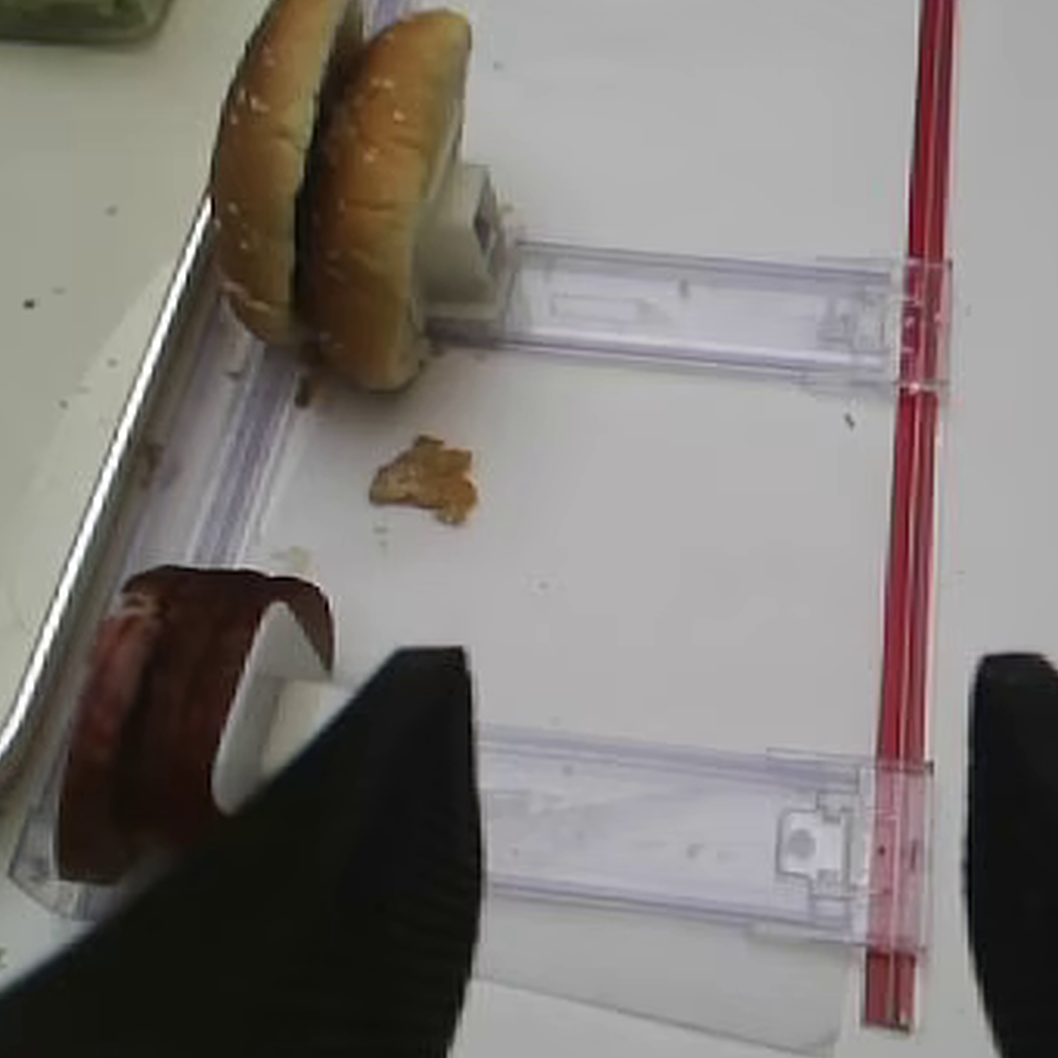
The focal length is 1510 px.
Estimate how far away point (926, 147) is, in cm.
42.6
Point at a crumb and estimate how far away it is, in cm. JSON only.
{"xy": [429, 476], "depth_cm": 37.0}
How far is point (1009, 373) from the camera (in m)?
0.39
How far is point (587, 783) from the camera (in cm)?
9.4
